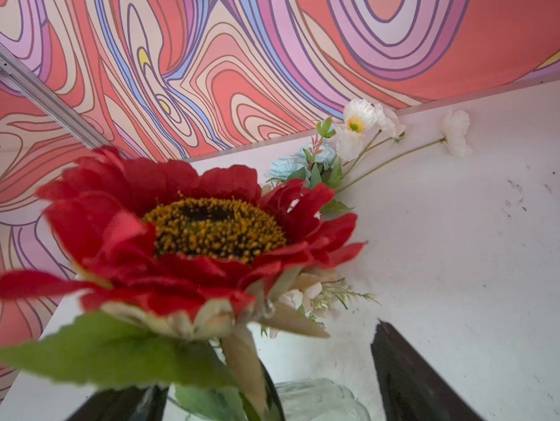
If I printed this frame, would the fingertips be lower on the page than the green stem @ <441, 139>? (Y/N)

Y

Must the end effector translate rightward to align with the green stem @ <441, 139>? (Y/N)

Y

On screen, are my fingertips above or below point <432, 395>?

above

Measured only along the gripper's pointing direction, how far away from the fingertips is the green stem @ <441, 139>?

29.0 cm

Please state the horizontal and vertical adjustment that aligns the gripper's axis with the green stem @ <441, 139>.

23.5 cm right and 2.6 cm down

